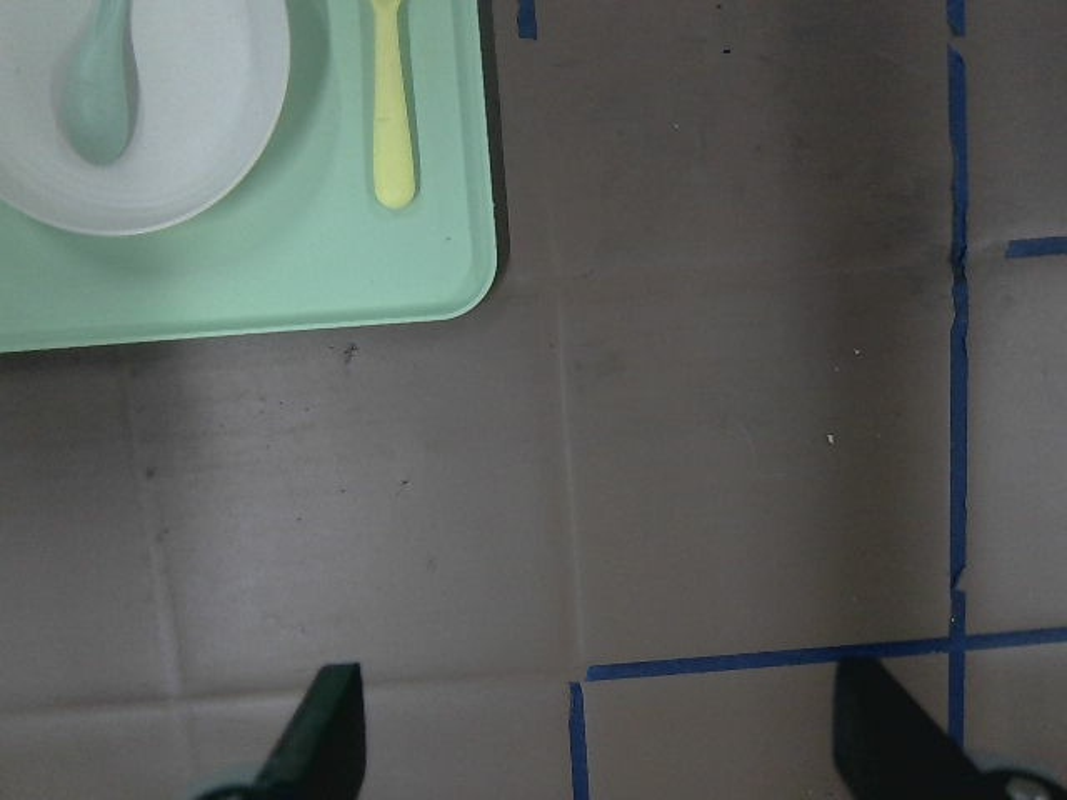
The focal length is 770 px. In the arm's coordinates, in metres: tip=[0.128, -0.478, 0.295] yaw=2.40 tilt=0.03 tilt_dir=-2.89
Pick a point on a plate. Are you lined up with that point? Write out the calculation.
Plate: at (212, 57)
Going straight down, the gripper lands at: (553, 461)
Offset right in the image: about -0.180 m
Offset up in the image: about 0.226 m
Image right, in the arm's axes = (cos(yaw), sin(yaw)) = (cos(2.40), sin(2.40)) = (-0.737, 0.675)
Image up, in the arm's axes = (-sin(yaw), cos(yaw)) = (-0.675, -0.737)
Move = offset right * image right + offset up * image up = -0.180 * (-0.737, 0.675) + 0.226 * (-0.675, -0.737) = (-0.020, -0.288) m
Goal = tip + move = (0.128, -0.478) + (-0.020, -0.288) = (0.108, -0.766) m
Distance to move = sqrt((-0.020)^2 + (-0.288)^2) = 0.289 m
Lined up (within 0.02 m)? 0.289 >= 0.02, so no
